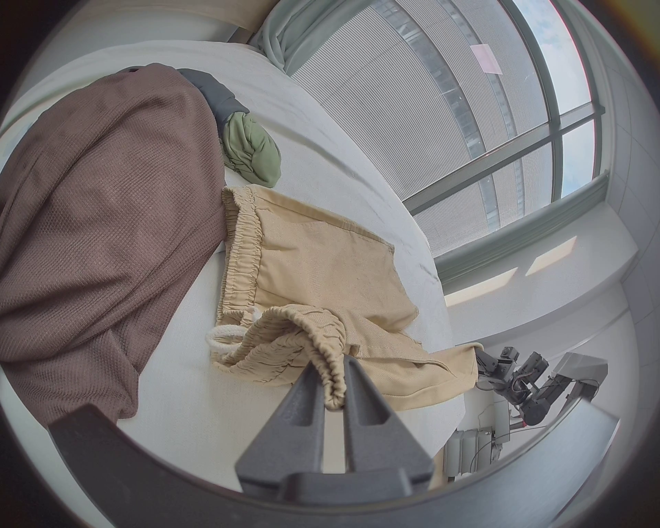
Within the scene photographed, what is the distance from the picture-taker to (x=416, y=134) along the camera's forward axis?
96.6 cm

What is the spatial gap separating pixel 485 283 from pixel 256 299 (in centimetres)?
230.3

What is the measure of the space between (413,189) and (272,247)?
4.938 ft

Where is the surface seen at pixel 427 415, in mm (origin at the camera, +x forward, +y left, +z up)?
(354, -268, -414)

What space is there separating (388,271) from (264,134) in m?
0.401

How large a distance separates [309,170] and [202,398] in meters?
0.419

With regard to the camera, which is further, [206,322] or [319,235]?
[319,235]

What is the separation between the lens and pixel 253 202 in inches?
7.12

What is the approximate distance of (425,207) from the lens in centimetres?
132.3

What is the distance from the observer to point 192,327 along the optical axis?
0.125 metres

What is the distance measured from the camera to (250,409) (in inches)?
4.95

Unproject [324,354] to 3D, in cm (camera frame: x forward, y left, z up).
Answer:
(6.9, 0.2, -3.8)

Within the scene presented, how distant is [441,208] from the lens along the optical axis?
132.7cm

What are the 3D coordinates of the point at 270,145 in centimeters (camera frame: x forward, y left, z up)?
(23.3, 9.0, 18.1)

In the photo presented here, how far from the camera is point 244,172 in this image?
0.736 feet

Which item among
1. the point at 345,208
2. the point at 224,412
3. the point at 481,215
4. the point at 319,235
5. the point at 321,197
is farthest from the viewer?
the point at 481,215

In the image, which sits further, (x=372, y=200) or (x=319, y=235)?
(x=372, y=200)

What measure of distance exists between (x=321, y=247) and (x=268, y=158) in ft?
0.520

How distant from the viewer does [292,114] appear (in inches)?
16.90

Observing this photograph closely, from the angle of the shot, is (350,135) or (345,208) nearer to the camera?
(345,208)

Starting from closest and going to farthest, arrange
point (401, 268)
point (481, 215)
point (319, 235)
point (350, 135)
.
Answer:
point (319, 235) → point (401, 268) → point (350, 135) → point (481, 215)

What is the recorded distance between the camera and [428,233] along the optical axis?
1.549m

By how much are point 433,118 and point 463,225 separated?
101.2 centimetres
